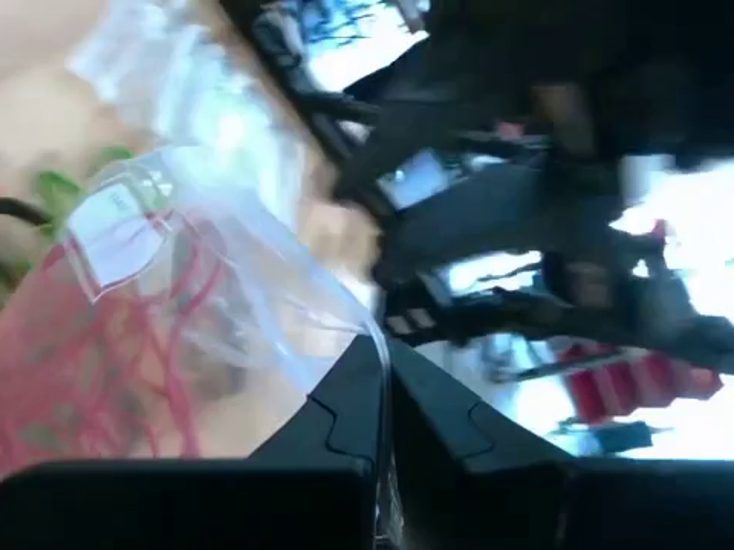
How far away from the viewer does the spot at (500, 89) sit? Roughly is fine.
5 inches

hey which is further back, the spot at (549, 185) or the spot at (606, 378)
The spot at (606, 378)

How far from the camera would you say the spot at (669, 29) is? Roughly is fine.
5 inches

Is it the spot at (430, 339) or the spot at (584, 57) that's farther from the camera?
The spot at (430, 339)

